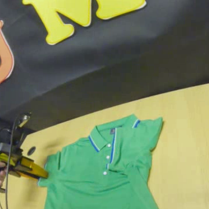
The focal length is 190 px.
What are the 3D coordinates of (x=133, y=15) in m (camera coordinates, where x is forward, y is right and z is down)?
(0.499, 0.064, -0.307)

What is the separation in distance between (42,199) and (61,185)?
0.299 feet

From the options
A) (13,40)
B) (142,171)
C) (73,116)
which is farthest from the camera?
(73,116)

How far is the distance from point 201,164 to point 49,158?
0.51m

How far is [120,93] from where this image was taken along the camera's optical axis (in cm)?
68.1

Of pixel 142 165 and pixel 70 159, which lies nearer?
pixel 142 165

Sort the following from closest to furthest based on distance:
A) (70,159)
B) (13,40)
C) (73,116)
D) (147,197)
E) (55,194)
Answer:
(147,197) → (55,194) → (70,159) → (13,40) → (73,116)

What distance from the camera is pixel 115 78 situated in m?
0.65

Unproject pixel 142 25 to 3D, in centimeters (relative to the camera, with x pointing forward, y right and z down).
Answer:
(51.2, 9.5, -27.5)

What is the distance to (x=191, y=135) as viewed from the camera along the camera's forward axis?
41.6 centimetres

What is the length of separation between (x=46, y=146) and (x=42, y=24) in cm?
52.3

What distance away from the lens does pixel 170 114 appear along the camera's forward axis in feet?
1.73

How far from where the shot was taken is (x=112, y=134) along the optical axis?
22.42 inches

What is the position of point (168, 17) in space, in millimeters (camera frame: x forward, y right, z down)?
(474, 160, -302)

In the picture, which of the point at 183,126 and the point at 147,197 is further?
the point at 183,126

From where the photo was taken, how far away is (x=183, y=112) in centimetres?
51.1

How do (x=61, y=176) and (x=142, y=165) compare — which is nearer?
(x=142, y=165)

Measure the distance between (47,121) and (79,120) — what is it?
180mm

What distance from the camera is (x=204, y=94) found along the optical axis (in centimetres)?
54.1

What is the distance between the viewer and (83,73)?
0.66m

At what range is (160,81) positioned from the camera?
62.0 cm

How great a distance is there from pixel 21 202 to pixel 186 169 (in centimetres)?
53.2

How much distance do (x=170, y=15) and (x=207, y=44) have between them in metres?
0.15
